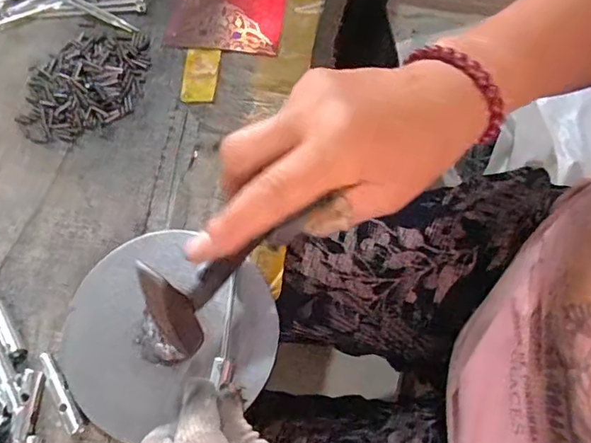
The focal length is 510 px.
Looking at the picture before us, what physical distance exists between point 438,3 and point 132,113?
93.1 centimetres

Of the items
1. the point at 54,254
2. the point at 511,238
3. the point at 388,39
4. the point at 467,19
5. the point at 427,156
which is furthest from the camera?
the point at 467,19

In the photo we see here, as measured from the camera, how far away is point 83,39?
0.388 m

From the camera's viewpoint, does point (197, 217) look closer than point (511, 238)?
Yes

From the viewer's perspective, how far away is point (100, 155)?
360 millimetres

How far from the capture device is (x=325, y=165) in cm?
23.2

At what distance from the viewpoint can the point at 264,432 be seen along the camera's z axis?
38.8cm

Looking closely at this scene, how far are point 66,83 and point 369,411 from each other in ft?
1.209

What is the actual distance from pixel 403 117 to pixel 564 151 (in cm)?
70.6

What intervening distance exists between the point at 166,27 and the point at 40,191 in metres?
0.154

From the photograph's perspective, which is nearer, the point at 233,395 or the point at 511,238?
the point at 233,395

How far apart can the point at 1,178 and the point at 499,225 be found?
0.397 meters

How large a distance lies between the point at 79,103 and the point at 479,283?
346mm

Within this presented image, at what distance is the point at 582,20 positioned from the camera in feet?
1.024

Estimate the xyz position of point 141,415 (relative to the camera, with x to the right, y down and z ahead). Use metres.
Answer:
(-0.089, 0.113, 0.294)

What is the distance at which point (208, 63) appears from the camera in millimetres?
384

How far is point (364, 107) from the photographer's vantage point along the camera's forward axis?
242mm

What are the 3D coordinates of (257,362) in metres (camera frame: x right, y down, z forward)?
(-0.022, 0.084, 0.303)

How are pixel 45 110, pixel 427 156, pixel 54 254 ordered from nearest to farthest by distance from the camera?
pixel 427 156 < pixel 54 254 < pixel 45 110

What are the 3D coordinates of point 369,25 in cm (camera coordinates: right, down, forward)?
(10.9, -29.1, 77.5)

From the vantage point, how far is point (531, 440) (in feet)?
1.152

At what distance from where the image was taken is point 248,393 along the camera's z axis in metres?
0.295

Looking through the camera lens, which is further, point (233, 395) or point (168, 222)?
point (168, 222)
